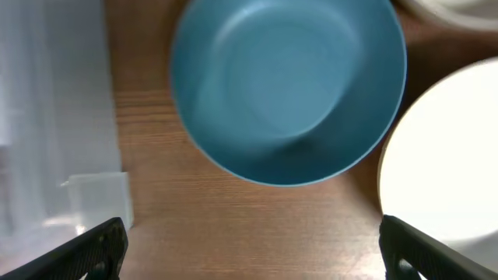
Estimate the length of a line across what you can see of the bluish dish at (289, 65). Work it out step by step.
True size ≈ 19.4 cm
Edge pixels: (174, 92), (401, 92)
Apparent size = 401 - 174 = 227 px
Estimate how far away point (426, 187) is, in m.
0.25
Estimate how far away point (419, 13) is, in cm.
24.1
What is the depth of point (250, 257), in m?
0.28
